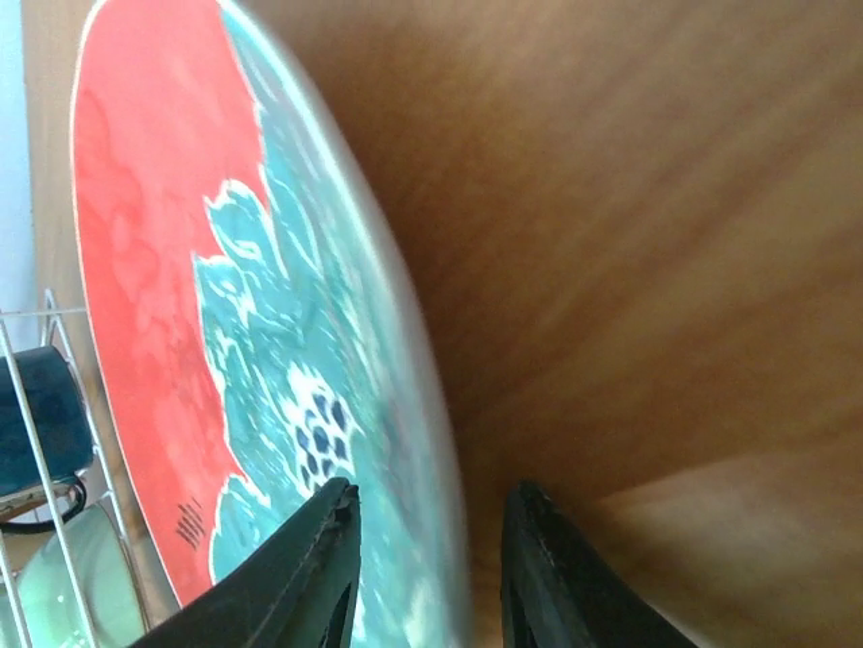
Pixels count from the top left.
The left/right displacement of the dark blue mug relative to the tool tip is 24cm left.
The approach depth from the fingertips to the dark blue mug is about 20cm.
